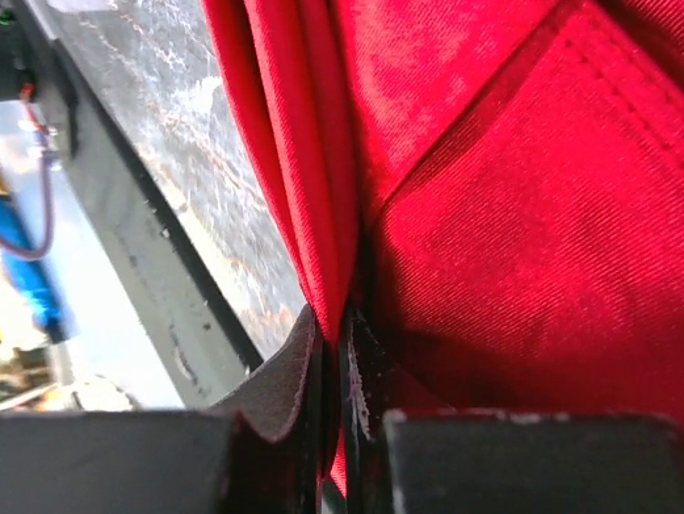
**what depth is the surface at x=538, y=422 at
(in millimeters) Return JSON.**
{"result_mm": 34}

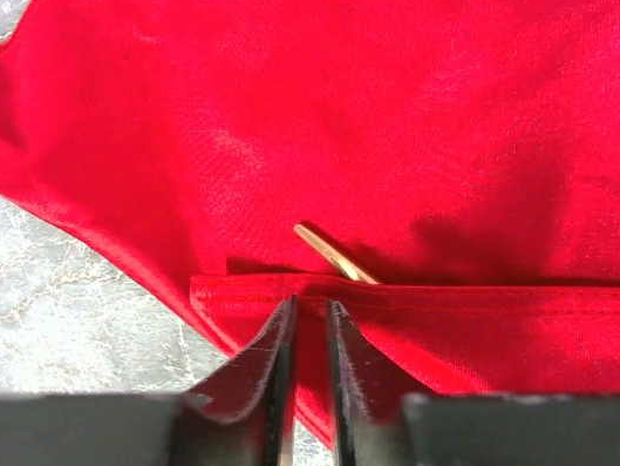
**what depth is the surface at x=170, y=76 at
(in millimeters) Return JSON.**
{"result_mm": 160}

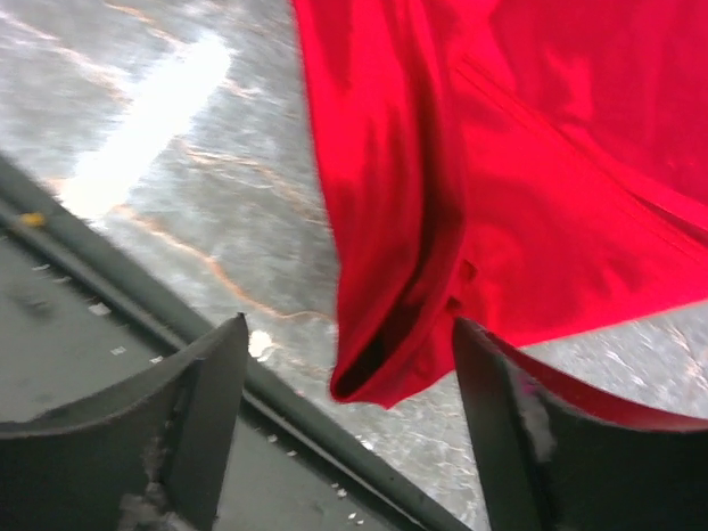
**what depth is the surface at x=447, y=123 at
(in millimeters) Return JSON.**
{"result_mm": 164}

